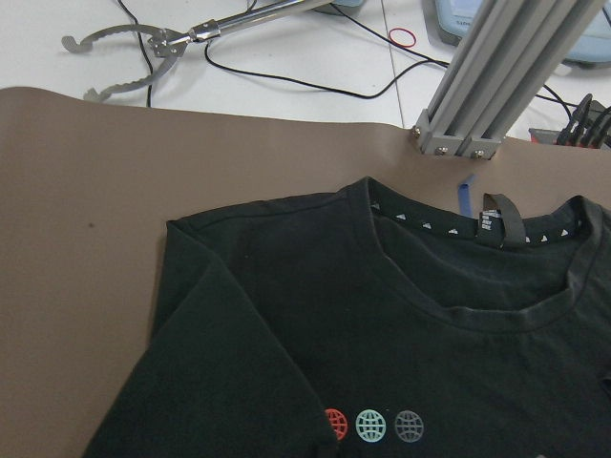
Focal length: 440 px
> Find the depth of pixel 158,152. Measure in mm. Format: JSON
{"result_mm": 345}
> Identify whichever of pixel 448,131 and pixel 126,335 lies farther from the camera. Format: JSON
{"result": "pixel 448,131"}
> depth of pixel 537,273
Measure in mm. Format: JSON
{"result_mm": 330}
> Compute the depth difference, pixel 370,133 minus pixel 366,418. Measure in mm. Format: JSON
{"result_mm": 124}
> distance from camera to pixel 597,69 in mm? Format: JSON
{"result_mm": 661}
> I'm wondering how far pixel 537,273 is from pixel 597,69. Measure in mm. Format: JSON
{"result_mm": 504}
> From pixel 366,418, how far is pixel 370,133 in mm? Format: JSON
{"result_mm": 232}
